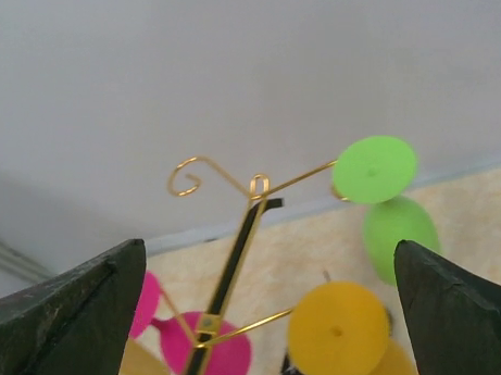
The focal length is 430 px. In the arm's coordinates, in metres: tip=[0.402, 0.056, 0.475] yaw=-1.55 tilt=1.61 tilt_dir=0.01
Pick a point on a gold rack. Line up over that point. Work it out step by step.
Gold rack: pixel (205, 338)
Spot straight below the gripper: below the picture
Error right in the picture ~ -0.148 m
Error up in the picture ~ 0.061 m
Picture right, in the arm's axes = (cos(yaw), sin(yaw)) = (cos(-1.55), sin(-1.55)) = (0.021, -1.000)
Picture up, in the arm's axes = (-sin(yaw), cos(yaw)) = (1.000, 0.021)
Move = error right * picture right + error up * picture up = -0.148 * (0.021, -1.000) + 0.061 * (1.000, 0.021) = (0.058, 0.149) m
Target = tip + move = (0.402, 0.056) + (0.058, 0.149) = (0.460, 0.205) m
Length of the move = sqrt(0.058**2 + 0.149**2) = 0.160 m
Already lined up (within 0.02 m)? 0.160 >= 0.02, so no
